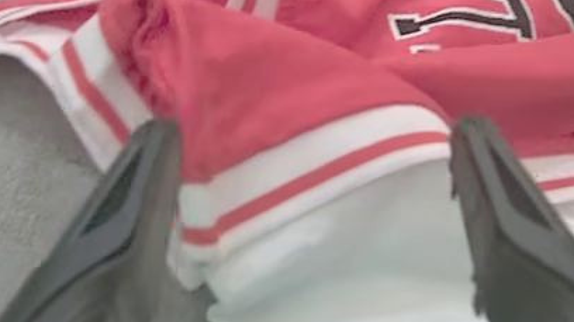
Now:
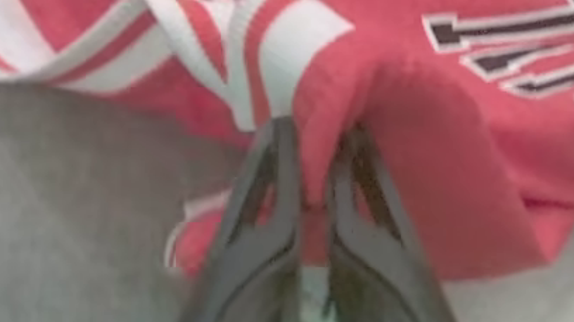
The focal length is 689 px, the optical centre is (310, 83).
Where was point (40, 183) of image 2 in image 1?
hidden
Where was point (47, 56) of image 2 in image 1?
hidden
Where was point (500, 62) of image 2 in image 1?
moved
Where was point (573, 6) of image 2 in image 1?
moved
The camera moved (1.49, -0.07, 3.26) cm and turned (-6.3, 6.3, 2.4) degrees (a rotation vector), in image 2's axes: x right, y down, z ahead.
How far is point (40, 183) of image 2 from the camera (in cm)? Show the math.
Same point in image 1: hidden, so can't triangulate
Estimated depth ≈ 14.6 cm
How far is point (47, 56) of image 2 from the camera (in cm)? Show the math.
Same point in image 1: hidden, so can't triangulate
Estimated depth ≈ 16.6 cm
